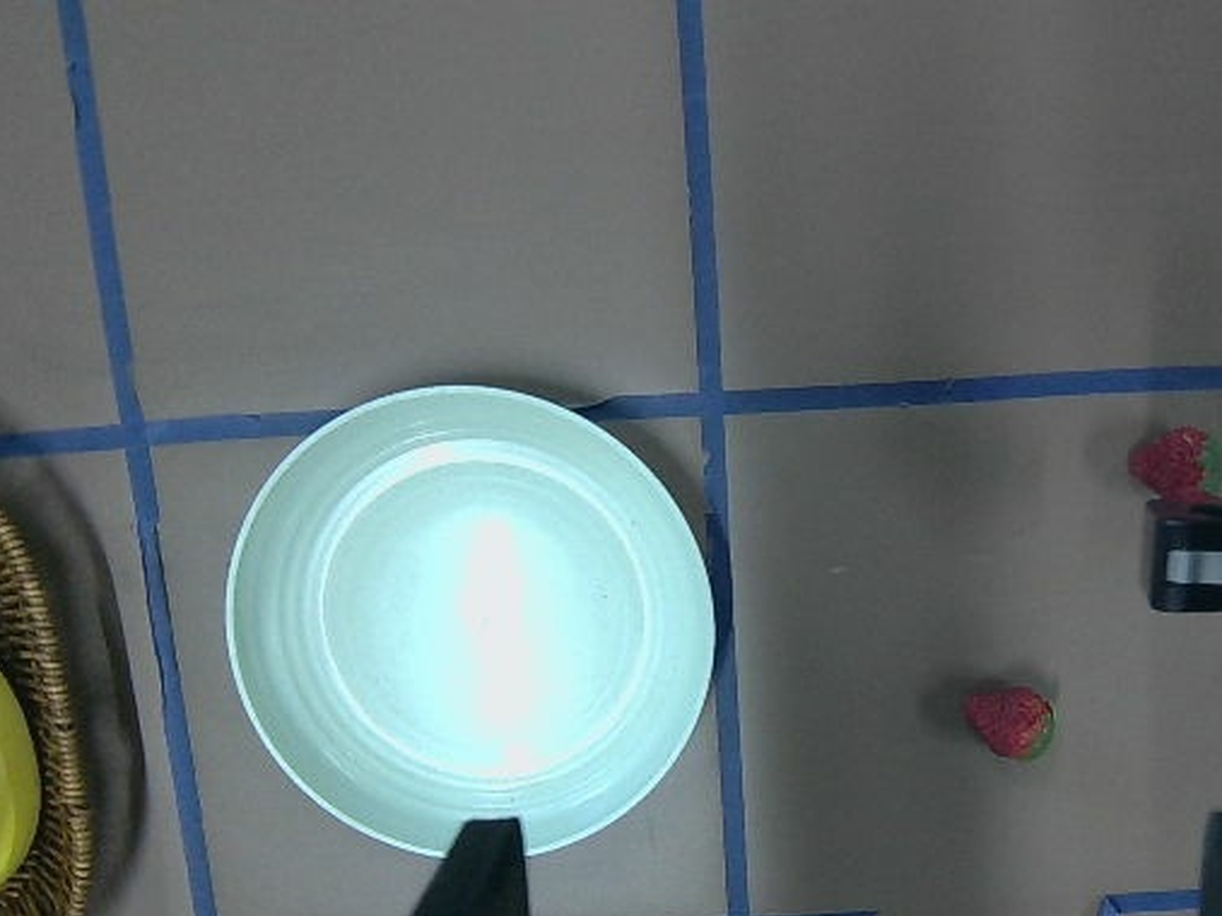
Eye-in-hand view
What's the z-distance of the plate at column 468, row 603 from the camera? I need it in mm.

I'd say 476 millimetres.

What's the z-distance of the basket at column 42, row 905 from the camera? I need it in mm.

I'd say 477 millimetres.

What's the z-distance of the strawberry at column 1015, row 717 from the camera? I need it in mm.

I'd say 475 millimetres.

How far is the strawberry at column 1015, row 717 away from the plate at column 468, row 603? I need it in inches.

About 9.3 inches, straight-line.

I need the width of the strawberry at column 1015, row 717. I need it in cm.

Around 3.5 centimetres, I'd say.

